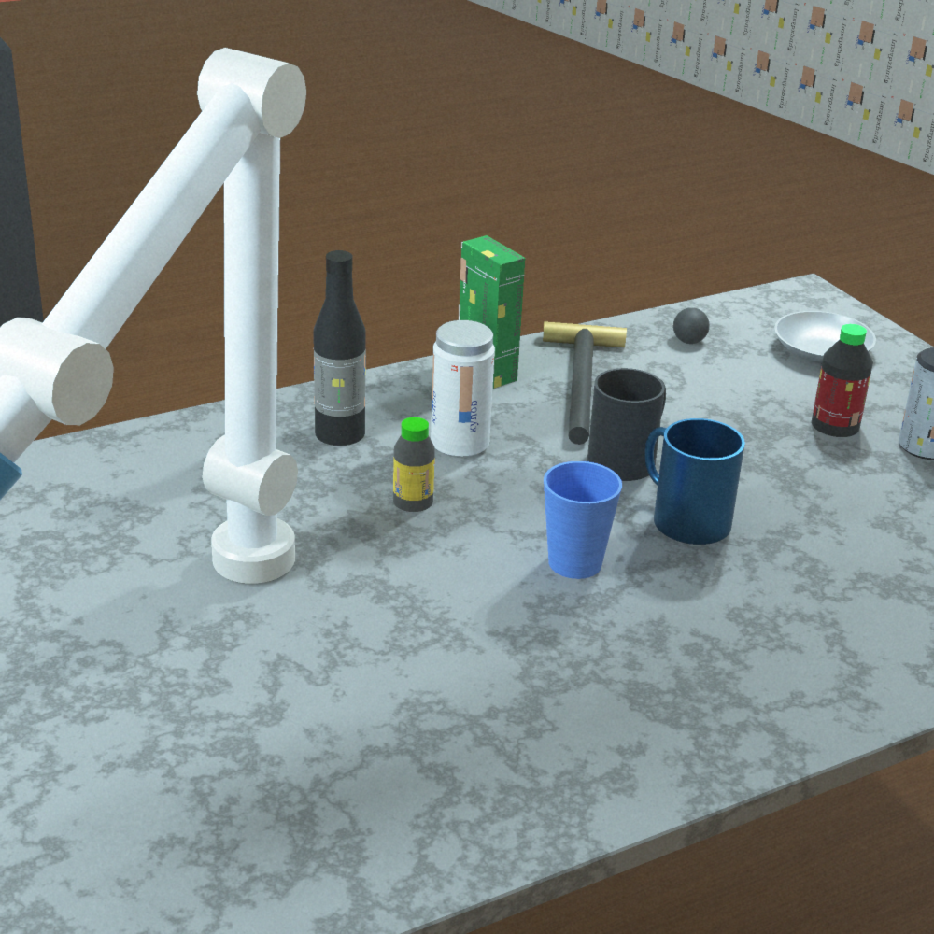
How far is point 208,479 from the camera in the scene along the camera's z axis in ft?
5.086

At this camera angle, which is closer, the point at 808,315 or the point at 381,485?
the point at 381,485

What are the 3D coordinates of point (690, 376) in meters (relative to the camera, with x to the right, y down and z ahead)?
(0.291, -0.117, 2.005)

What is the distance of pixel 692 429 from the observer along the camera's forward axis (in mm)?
1699

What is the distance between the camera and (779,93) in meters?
4.864

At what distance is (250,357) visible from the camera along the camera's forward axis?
147.2 cm

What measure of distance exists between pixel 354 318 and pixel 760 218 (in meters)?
2.649

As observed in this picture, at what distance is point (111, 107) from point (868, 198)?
227.5 cm

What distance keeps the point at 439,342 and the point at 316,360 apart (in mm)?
148

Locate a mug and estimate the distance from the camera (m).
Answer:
(625, 420), 1.742 m

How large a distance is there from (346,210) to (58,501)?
252.3 centimetres

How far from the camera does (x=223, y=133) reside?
51.55 inches

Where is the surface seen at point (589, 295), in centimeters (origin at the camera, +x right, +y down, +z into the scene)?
(29.7, -41.5, 373.3)

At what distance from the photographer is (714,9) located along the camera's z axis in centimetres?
496.3

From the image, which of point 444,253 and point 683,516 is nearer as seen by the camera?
point 683,516

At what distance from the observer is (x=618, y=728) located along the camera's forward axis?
142.3 centimetres

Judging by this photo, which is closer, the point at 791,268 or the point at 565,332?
the point at 565,332

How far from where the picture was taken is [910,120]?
4519 millimetres
